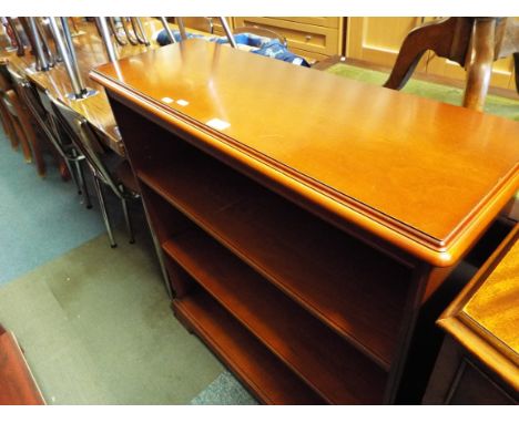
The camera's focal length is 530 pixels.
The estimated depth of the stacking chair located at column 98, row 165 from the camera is 205 centimetres.
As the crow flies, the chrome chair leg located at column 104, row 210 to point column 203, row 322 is 79 centimetres.
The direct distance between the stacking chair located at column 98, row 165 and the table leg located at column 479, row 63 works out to 137 centimetres.
